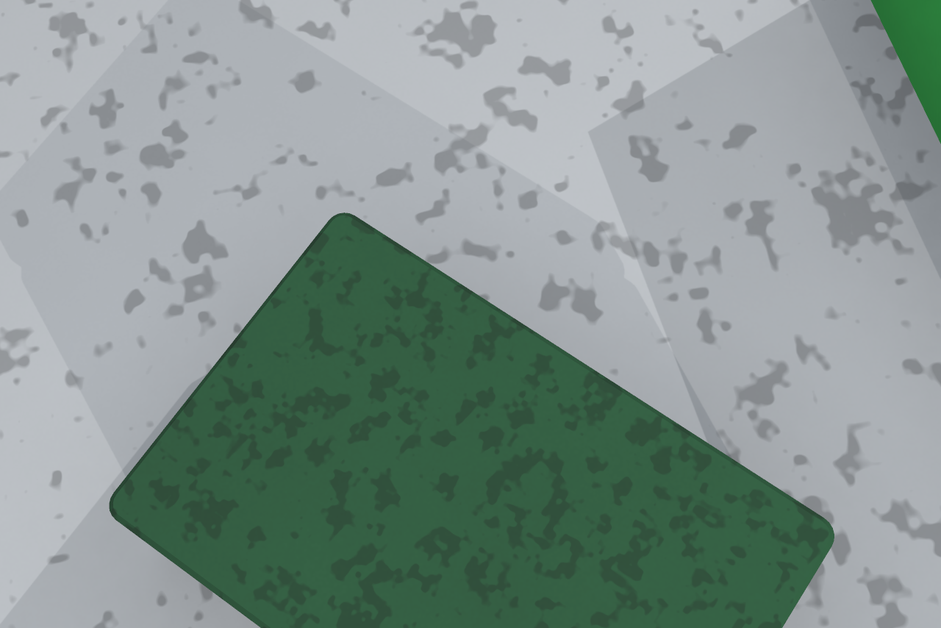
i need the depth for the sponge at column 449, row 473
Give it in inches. The depth is 9.1 inches.
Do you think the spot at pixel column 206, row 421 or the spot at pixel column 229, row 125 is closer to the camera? The nearer one is the spot at pixel column 206, row 421.
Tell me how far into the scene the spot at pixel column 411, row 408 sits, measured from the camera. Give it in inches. Close to 9.3 inches.
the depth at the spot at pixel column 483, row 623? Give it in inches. The depth is 8.8 inches.
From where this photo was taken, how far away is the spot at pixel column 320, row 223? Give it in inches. 11.4 inches or so.
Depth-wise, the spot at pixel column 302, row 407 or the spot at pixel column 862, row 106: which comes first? The spot at pixel column 302, row 407 is nearer the lens.
